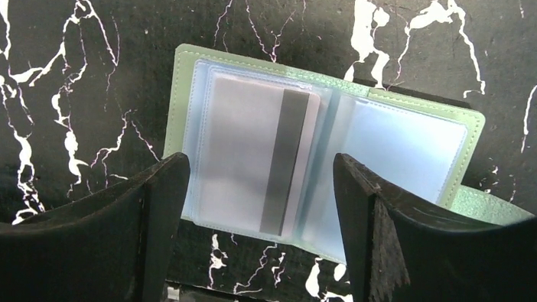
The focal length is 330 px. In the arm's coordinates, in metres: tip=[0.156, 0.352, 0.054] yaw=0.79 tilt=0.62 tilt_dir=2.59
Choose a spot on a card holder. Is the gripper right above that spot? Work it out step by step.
Card holder: pixel (265, 120)
Where the gripper would land: (269, 140)
Gap right in the picture ≈ -0.003 m
Gap up in the picture ≈ 0.011 m
Picture right, in the arm's axes = (cos(yaw), sin(yaw)) = (cos(0.79), sin(0.79)) = (0.704, 0.710)
Picture up, in the arm's axes = (-sin(yaw), cos(yaw)) = (-0.710, 0.704)
Move = gap right * picture right + gap up * picture up = -0.003 * (0.704, 0.710) + 0.011 * (-0.710, 0.704) = (-0.010, 0.006) m
New position = tip + move = (0.156, 0.352) + (-0.010, 0.006) = (0.146, 0.358) m
Distance to move = sqrt((-0.010)^2 + 0.006^2) = 0.012 m
Lined up (within 0.02 m)? 0.012 < 0.02, so yes
